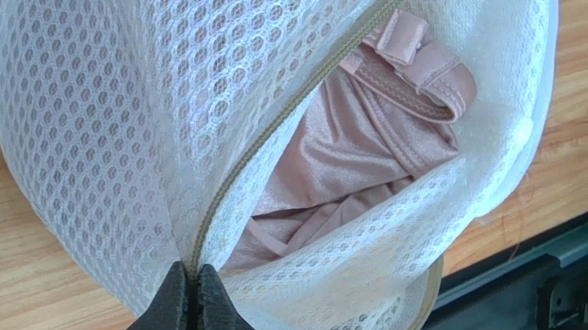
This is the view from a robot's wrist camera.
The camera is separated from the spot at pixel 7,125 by 0.167 m.
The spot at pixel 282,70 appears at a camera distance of 0.136 m.
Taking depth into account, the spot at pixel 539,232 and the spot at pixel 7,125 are 0.366 m apart.
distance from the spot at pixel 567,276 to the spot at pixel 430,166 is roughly 0.271 m
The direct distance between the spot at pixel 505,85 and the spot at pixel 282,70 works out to 0.112 m.
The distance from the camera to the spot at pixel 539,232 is 0.428 m.
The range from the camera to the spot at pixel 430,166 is 0.229 m.
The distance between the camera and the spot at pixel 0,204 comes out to 0.190 m.
